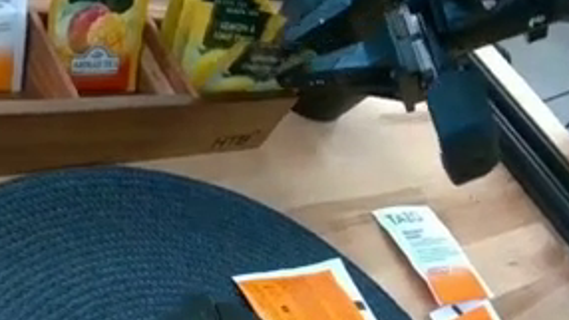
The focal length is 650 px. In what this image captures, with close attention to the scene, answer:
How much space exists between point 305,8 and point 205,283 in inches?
8.73

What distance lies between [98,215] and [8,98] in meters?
0.08

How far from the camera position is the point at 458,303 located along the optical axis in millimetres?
457

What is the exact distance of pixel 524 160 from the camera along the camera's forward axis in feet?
2.09

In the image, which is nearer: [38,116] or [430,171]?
[38,116]

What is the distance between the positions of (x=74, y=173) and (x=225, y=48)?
4.61 inches

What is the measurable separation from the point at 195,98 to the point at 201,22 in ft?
0.14

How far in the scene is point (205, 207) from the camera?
1.240ft

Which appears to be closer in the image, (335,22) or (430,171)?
(335,22)

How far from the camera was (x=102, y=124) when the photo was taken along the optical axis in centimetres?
32.9

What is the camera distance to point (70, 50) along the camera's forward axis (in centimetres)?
35.1

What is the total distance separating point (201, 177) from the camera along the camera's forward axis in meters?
0.40

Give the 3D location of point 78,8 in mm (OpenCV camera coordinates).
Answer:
(-113, -83, 346)

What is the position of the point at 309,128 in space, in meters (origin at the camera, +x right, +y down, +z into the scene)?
(0.016, -0.023, 0.502)

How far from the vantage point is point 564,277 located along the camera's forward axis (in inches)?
22.25

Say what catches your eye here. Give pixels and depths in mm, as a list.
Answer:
- small brown wooden compartment box (58, 104): 305 mm

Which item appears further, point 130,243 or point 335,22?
point 335,22

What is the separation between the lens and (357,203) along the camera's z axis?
0.47m
